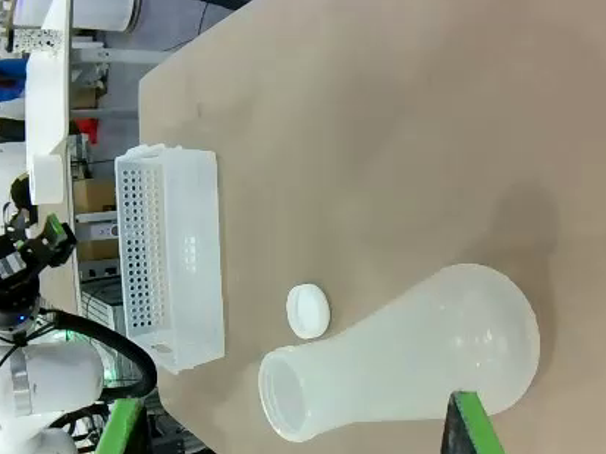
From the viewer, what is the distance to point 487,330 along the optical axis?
295 millimetres

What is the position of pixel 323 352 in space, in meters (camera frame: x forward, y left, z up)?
(0.256, -0.010, -0.061)

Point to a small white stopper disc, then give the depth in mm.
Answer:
(310, 309), 505 mm

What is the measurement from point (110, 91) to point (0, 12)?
1.006 m

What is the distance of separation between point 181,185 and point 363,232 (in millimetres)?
267

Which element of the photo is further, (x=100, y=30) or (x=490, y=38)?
(x=100, y=30)

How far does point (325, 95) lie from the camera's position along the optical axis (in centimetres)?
47.9

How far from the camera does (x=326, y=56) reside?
1.552 ft

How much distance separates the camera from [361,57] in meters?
0.437

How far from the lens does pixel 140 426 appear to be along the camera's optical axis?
0.446 ft

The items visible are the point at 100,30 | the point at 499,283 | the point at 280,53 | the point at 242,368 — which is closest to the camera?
the point at 499,283

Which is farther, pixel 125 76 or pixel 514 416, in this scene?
pixel 125 76

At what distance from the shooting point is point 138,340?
773mm

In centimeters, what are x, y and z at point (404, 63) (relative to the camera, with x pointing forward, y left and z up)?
(39.8, -7.9, 12.7)

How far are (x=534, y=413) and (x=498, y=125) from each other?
0.193 metres

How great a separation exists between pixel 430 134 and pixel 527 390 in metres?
0.194

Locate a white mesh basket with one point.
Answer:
(175, 249)

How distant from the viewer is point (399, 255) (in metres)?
0.416

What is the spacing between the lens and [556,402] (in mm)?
303
